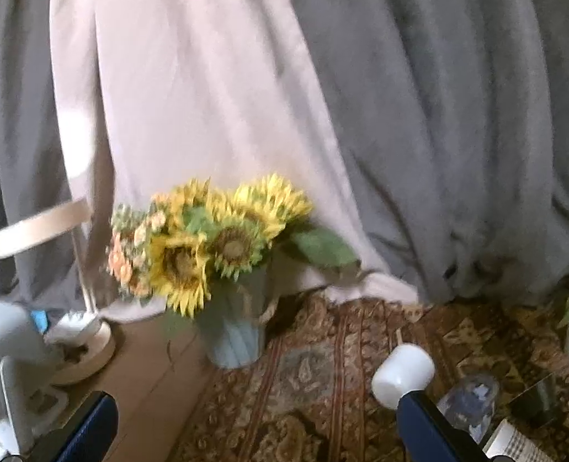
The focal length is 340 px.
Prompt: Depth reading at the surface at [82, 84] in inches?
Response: Roughly 20.2 inches.

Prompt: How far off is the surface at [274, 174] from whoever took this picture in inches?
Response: Roughly 20.3 inches.

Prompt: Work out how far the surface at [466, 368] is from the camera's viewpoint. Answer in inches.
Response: Roughly 16.6 inches.

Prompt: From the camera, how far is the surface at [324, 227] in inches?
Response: Roughly 20.6 inches.

